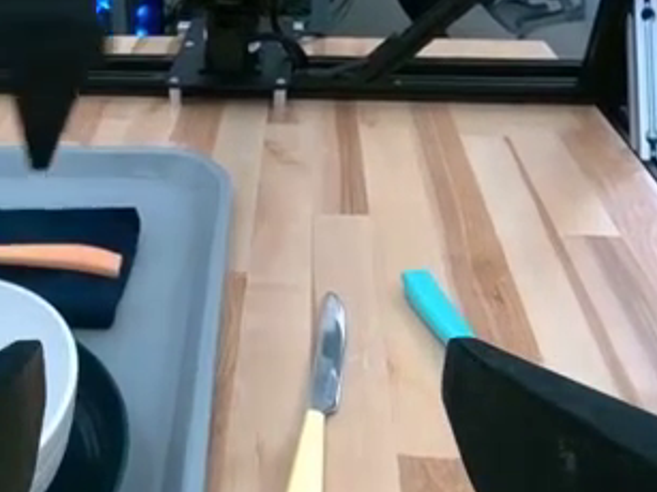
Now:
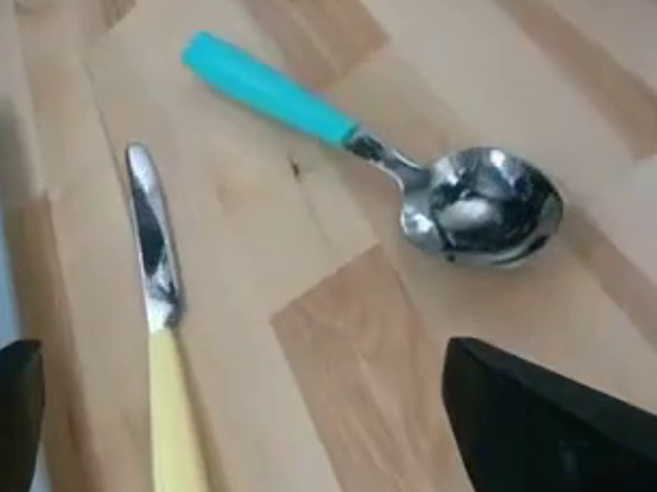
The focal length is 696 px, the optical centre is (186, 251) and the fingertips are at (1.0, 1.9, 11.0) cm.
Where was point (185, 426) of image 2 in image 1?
[319, 478]
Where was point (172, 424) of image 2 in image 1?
[312, 471]
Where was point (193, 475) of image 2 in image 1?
out of view
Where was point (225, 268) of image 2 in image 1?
[376, 409]
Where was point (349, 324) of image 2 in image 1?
out of view
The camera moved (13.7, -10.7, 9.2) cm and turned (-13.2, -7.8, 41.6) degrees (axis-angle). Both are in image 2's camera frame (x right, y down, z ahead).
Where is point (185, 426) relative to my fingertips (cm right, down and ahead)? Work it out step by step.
Match in image 1: (319, 478)
Lens distortion: small
Corrected for the turn = (319, 478) rotated by (13.2, 7.8, -41.6) degrees = (473, 151)
Shift in x = 473 - 185 = 288 px
Pixels from centre = 473 - 186 = 287 px
Depth = (focal length * move right - pixels from centre * move ahead) / shift = (696 * 13.7 - 287 * 9.2) / 288 = (9535.2 - 2640.4) / 288 = 6894.8 / 288 = 23.9 cm
Right of the camera = (x - centre x) * depth / focal length = (185 - 186) * 23.9 / 696 = 0.0 cm
Down from the camera = (y - centre y) * depth / focal length = (426 - 251) * 23.9 / 696 = 6.0 cm
From the fingertips = (right, down, depth) - fingertips = (0.0, 6.0, 23.9) - (1.0, 1.9, 11.0) = (-1.0, 4.1, 12.9) cm
Would closing now pinch that exact spot? no
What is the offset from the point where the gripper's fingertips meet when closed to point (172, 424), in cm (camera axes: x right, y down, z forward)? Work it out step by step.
Match in image 1: (312, 471)
Lens distortion: small
Corrected for the turn = (312, 471) rotated by (13.2, 7.8, -41.6) degrees = (463, 150)
Shift in x = 463 - 172 = 291 px
Pixels from centre = 463 - 186 = 277 px
Depth = (focal length * move right - pixels from centre * move ahead) / shift = (696 * 13.7 - 277 * 9.2) / 291 = (9535.2 - 2548.4) / 291 = 6986.8 / 291 = 24.0 cm
Right of the camera = (x - centre x) * depth / focal length = (172 - 186) * 24.0 / 696 = -0.5 cm
Down from the camera = (y - centre y) * depth / focal length = (424 - 251) * 24.0 / 696 = 6.0 cm
From the fingertips = (right, down, depth) - fingertips = (-0.5, 6.0, 24.0) - (1.0, 1.9, 11.0) = (-1.5, 4.1, 13.0) cm
Would closing now pinch that exact spot? no
